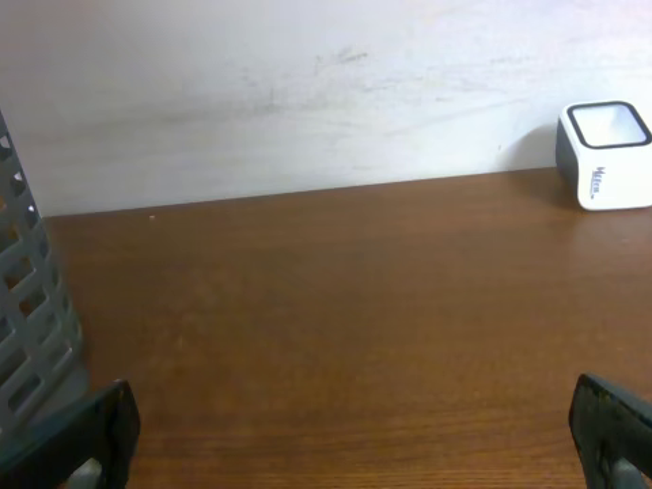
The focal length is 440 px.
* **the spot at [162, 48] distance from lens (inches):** 23
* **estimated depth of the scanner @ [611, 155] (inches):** 17
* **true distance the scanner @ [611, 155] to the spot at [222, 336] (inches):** 17
